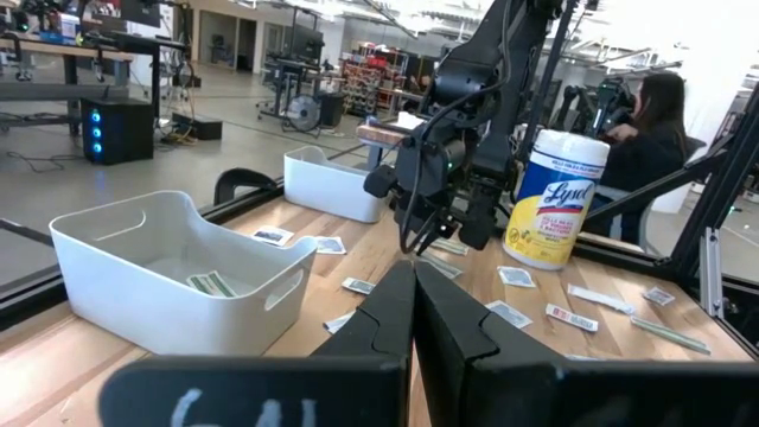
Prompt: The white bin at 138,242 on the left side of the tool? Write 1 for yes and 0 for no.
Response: 1

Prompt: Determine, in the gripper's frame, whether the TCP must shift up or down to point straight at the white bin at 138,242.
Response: down

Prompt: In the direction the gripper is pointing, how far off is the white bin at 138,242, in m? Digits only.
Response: 0.265

